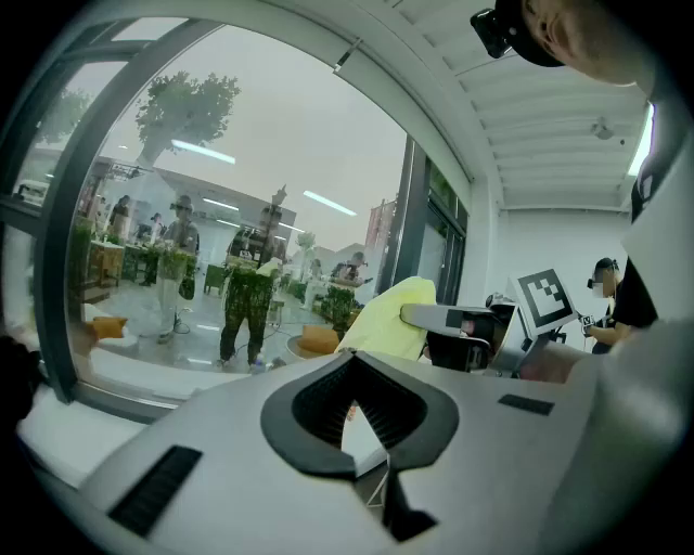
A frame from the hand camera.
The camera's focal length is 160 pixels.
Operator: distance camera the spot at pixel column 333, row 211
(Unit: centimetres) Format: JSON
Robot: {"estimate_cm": 83.5}
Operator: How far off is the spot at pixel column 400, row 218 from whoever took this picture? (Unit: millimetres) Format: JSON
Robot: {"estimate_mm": 1021}
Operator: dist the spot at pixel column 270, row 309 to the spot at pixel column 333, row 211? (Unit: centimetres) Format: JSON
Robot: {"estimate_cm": 58.7}
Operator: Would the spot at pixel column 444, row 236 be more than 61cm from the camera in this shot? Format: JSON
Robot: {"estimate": true}
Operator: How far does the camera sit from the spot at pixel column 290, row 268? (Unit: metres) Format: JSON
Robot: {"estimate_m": 0.747}
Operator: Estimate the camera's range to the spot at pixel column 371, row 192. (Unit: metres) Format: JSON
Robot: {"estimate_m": 0.948}
